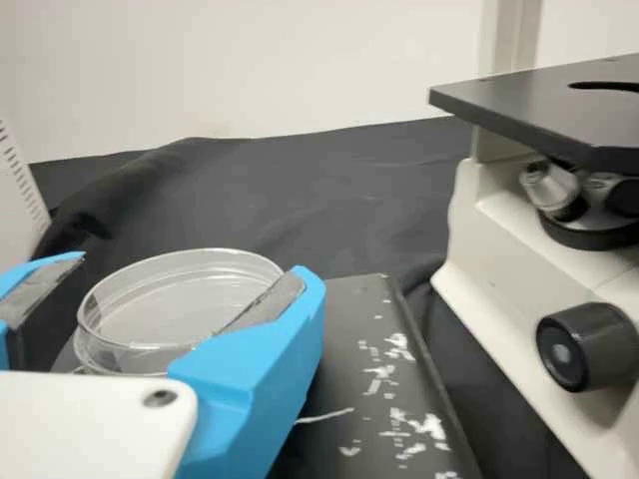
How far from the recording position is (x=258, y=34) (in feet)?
2.629

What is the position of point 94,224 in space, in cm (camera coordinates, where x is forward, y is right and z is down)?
(53.7, -27.7, -1.8)

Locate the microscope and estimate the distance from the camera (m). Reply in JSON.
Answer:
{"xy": [519, 250], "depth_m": 0.287}

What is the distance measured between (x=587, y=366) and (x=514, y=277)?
0.315 ft

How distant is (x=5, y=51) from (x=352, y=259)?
2.672 feet

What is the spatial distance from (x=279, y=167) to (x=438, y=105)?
45.8 cm

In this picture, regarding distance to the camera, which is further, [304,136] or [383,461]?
[304,136]

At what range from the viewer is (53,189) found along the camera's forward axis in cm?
76.1

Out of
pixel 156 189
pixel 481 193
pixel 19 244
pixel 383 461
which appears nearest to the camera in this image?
pixel 383 461

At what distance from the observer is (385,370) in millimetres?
165

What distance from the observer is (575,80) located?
0.272 meters

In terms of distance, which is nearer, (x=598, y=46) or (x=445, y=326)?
(x=445, y=326)

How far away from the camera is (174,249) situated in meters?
0.509

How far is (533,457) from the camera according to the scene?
248 millimetres

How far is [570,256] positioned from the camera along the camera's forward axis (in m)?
0.255

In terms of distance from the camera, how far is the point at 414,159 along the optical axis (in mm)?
683

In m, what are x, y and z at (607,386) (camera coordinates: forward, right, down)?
(0.213, 0.139, 0.072)

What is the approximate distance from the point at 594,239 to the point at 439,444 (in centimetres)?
17.2
